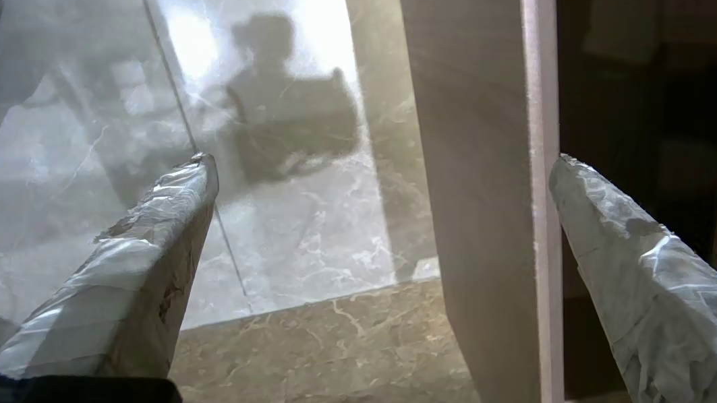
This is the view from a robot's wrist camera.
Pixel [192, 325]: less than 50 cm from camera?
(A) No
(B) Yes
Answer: A
